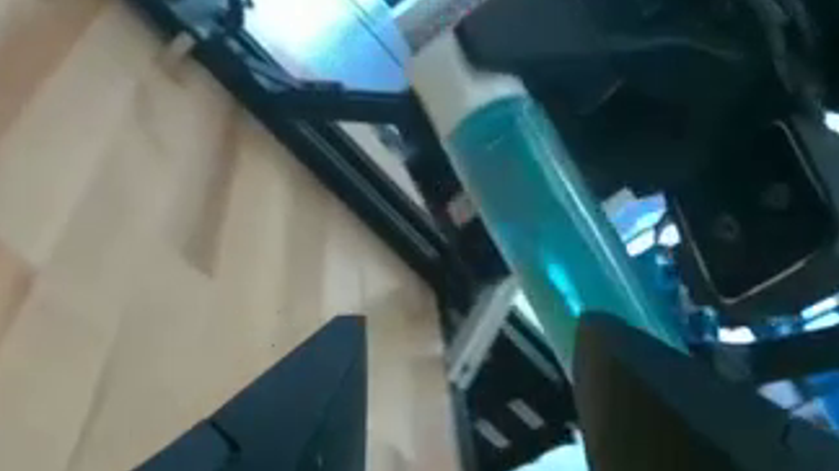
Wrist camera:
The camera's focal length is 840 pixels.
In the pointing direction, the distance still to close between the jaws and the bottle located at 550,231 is 66 mm.
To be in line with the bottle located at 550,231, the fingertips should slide 20 mm to the right.
